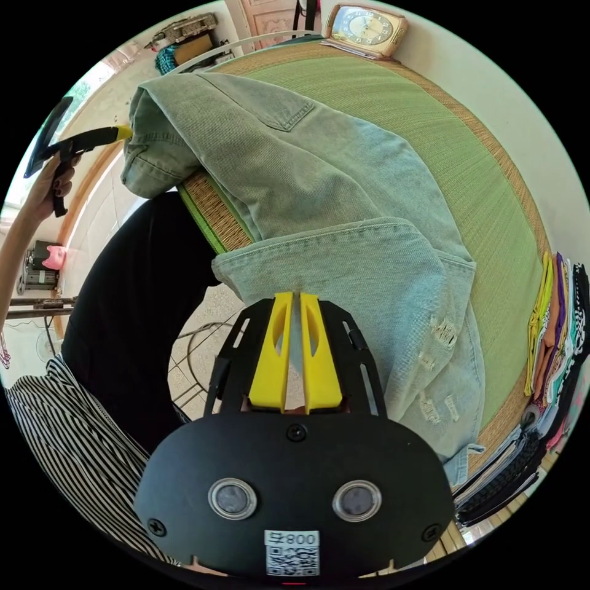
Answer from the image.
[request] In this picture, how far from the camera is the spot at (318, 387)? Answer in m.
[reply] 0.06 meters
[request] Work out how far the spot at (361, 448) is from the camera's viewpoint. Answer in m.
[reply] 0.04 meters
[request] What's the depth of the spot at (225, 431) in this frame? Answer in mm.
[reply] 42 millimeters
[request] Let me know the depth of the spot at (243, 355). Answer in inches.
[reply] 3 inches
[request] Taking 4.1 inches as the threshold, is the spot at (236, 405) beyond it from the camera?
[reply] no
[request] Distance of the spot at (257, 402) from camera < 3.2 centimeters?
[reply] no
